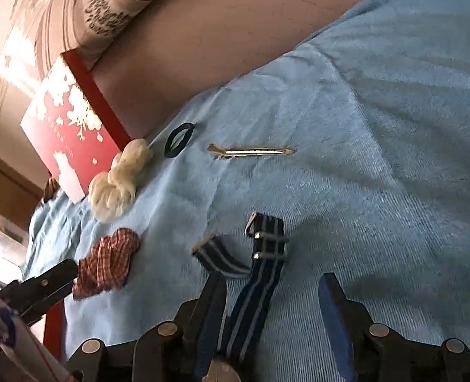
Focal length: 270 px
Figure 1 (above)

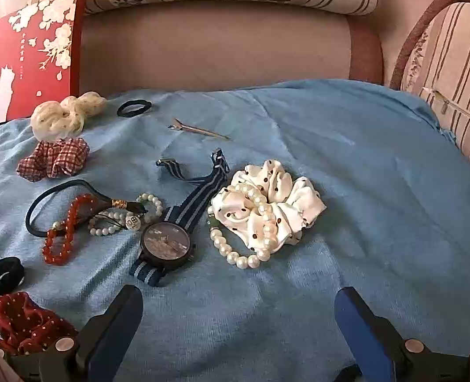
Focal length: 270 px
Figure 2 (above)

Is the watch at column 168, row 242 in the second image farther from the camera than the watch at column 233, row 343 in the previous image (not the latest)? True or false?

true

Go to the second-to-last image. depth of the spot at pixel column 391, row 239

10.7 cm

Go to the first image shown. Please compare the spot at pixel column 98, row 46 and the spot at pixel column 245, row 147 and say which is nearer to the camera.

the spot at pixel column 245, row 147

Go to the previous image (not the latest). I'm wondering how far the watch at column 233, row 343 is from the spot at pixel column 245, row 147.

15.7 cm

